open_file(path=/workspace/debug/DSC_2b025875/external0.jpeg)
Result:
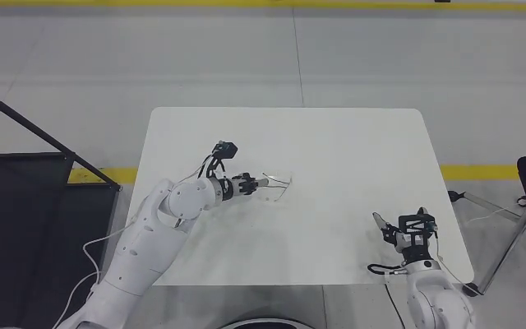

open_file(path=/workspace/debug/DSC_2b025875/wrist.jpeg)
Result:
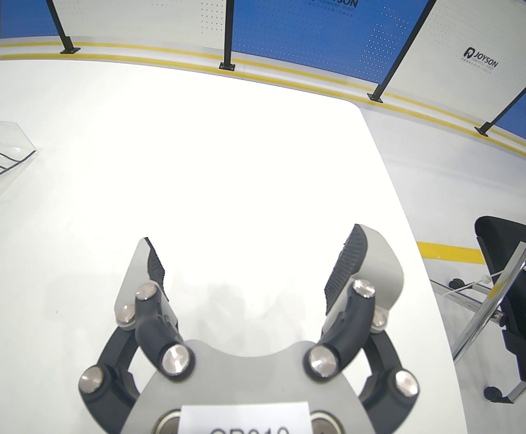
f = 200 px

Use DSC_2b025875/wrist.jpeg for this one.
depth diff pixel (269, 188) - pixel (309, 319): 3 inches
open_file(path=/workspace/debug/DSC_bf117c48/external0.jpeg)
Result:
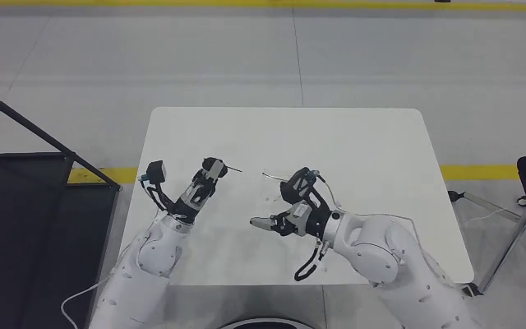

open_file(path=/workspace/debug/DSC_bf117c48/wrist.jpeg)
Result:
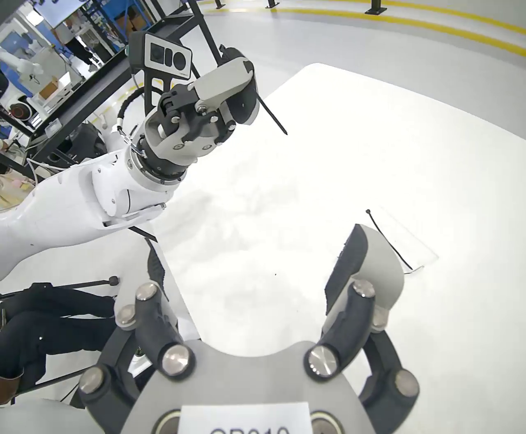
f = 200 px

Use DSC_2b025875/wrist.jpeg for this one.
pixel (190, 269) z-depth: 7 inches
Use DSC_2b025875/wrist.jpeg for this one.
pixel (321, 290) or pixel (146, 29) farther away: pixel (146, 29)
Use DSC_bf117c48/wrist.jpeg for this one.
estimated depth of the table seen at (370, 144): 14 inches
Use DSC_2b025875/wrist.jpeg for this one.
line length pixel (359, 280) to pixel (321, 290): 5 inches
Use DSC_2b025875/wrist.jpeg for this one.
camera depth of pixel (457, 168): 61 inches
